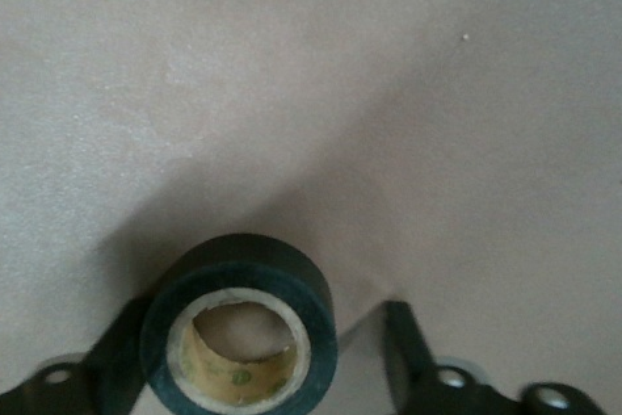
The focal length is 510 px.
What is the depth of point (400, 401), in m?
0.125
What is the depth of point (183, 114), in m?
0.134
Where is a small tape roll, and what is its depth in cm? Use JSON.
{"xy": [225, 395], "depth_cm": 13.6}
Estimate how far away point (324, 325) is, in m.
0.128
